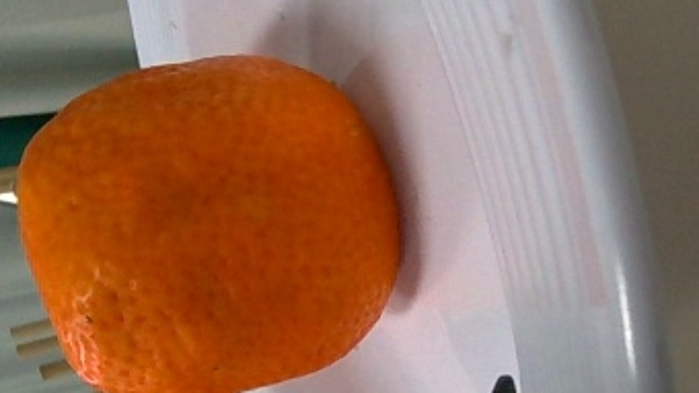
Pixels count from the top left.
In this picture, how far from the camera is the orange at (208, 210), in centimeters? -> About 13.3 centimeters
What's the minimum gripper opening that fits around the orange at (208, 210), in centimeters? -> About 6.2 centimeters
